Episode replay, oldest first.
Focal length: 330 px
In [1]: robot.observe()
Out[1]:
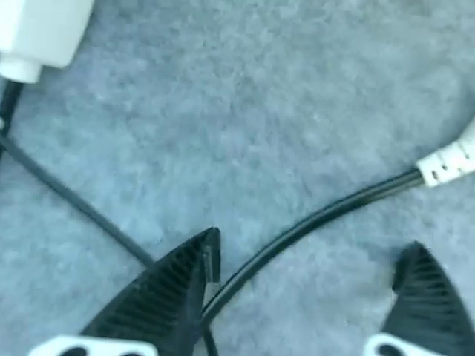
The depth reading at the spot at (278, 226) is 0.120 meters.
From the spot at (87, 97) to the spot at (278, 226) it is 0.084 meters.
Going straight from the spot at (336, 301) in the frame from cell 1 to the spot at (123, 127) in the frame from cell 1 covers 0.099 meters.
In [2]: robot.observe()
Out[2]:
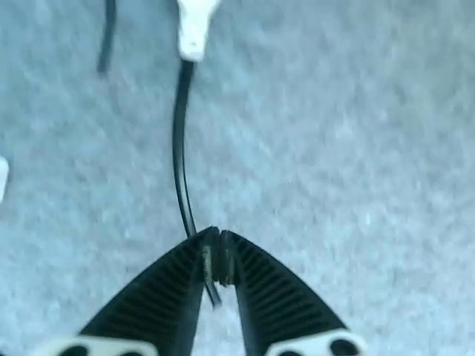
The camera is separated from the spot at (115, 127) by 0.154 meters.
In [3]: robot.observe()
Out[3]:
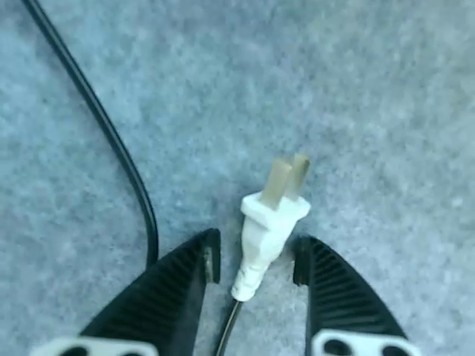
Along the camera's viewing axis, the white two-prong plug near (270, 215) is 0.099 meters out.
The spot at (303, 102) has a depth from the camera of 0.105 meters.
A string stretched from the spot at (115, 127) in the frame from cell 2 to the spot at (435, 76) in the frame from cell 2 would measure 0.139 meters.
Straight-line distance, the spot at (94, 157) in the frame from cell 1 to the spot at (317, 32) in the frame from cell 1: 0.091 meters.
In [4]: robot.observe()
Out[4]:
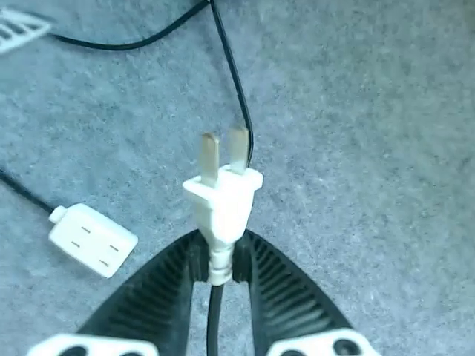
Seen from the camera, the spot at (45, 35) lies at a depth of 0.218 meters.
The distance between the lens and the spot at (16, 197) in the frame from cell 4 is 0.229 meters.
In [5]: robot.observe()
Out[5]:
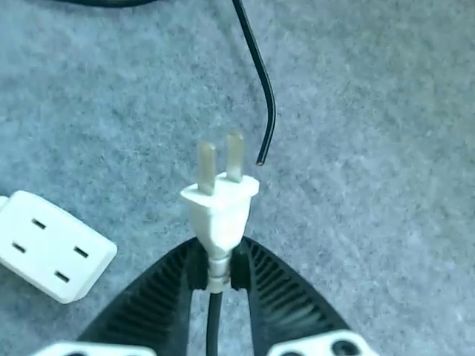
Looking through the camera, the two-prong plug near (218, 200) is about 0.114 meters away.
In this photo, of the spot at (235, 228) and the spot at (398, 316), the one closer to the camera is the spot at (235, 228).
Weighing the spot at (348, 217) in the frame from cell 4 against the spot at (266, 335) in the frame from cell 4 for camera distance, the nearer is the spot at (266, 335) in the frame from cell 4.
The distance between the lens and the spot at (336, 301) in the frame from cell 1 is 0.120 meters.
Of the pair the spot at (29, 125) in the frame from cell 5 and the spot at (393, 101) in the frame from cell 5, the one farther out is the spot at (393, 101) in the frame from cell 5.
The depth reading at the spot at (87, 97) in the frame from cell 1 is 0.122 meters.
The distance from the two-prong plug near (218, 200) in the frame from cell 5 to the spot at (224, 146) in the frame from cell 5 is 0.075 meters.
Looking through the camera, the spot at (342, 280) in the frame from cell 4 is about 0.262 meters away.
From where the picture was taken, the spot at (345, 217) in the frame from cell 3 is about 0.116 meters away.
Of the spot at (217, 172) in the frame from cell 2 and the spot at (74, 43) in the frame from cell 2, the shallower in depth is the spot at (74, 43) in the frame from cell 2.
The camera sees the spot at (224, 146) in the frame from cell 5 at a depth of 0.184 meters.
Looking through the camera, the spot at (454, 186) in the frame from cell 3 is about 0.116 meters away.
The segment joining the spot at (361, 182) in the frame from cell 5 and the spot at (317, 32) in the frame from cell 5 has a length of 0.098 meters.
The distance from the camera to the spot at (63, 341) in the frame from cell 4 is 0.072 meters.
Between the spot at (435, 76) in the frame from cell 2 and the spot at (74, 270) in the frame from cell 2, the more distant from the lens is the spot at (74, 270) in the frame from cell 2.
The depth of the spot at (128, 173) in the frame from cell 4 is 0.235 meters.
